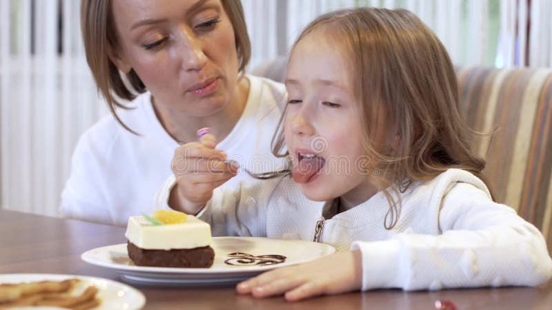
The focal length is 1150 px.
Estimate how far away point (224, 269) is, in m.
1.04
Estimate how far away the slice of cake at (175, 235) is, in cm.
101.6
